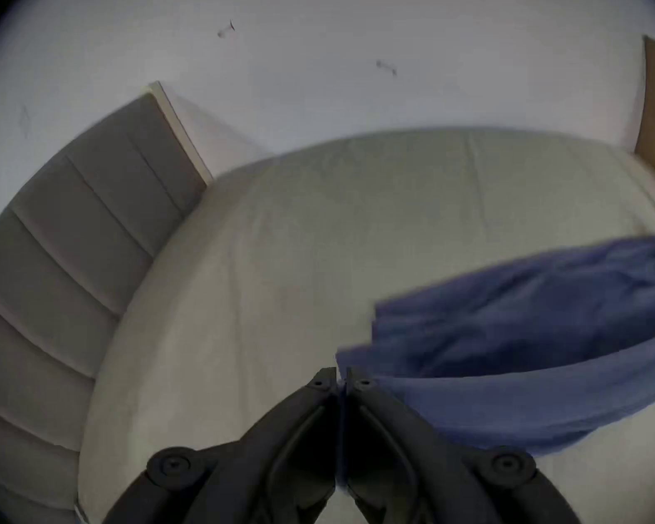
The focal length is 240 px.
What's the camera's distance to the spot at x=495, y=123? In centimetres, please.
43.1 cm.
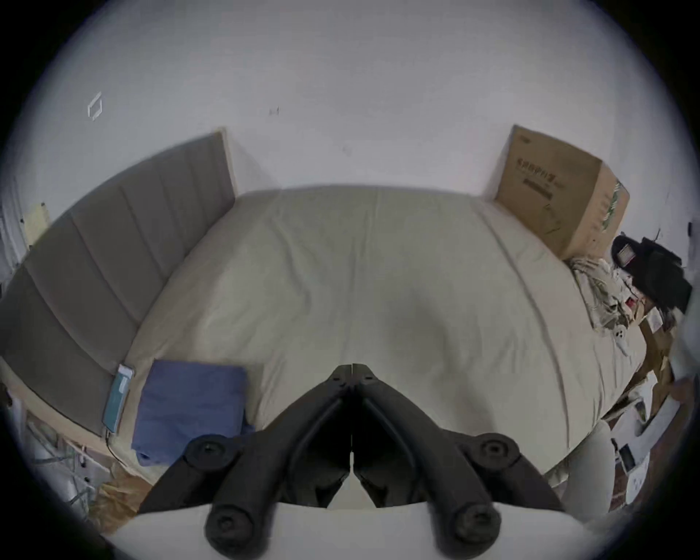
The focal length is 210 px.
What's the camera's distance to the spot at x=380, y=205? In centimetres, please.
78.4 cm.
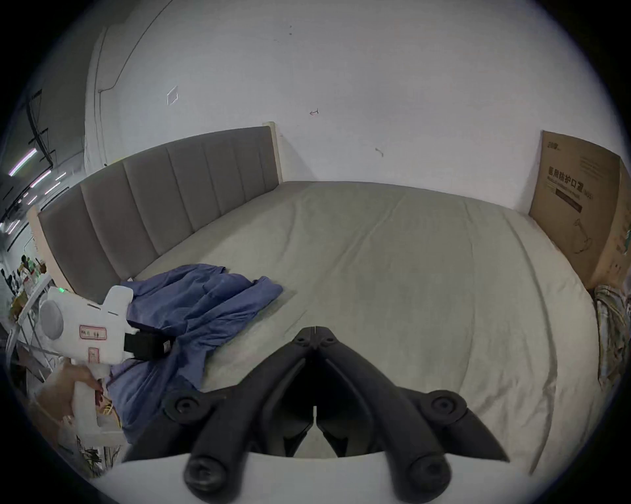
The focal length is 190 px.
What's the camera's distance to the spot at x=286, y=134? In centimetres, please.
92.4 cm.
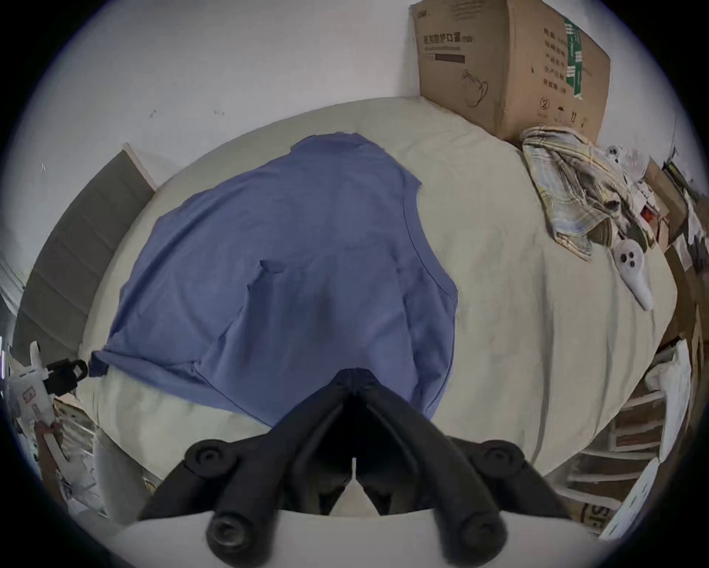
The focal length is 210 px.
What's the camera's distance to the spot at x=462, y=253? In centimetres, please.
21.1 cm.
